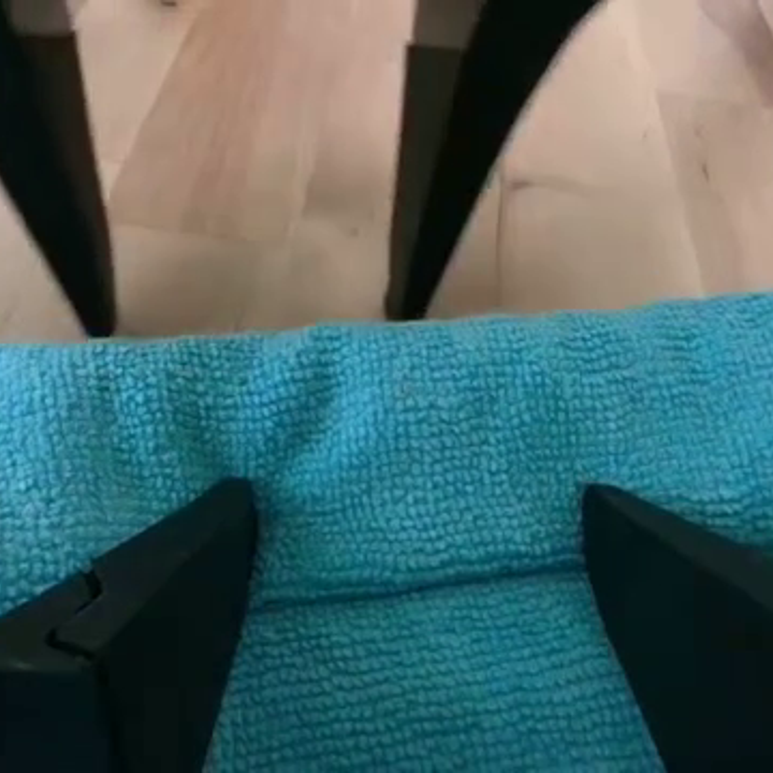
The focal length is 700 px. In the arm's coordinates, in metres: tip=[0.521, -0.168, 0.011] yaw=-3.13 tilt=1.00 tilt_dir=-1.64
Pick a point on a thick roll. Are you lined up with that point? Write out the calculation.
Thick roll: pixel (565, 409)
Going straight down, the gripper lands at: (420, 514)
Gap right in the image ≈ 0.022 m
Gap up in the image ≈ 0.013 m
Image right, in the arm's axes = (cos(yaw), sin(yaw)) = (cos(-3.13), sin(-3.13)) = (-1.000, -0.012)
Image up, in the arm's axes = (-sin(yaw), cos(yaw)) = (0.012, -1.000)
Move = gap right × image right + gap up × image up = 0.022 × (-1.000, -0.012) + 0.013 × (0.012, -1.000) = (-0.022, -0.013) m
Goal = tip + move = (0.521, -0.168) + (-0.022, -0.013) = (0.499, -0.181) m
Distance to move = √((-0.022)² + (-0.013)²) = 0.026 m
Lined up (within 0.02 m)? 0.026 ≥ 0.02, so no
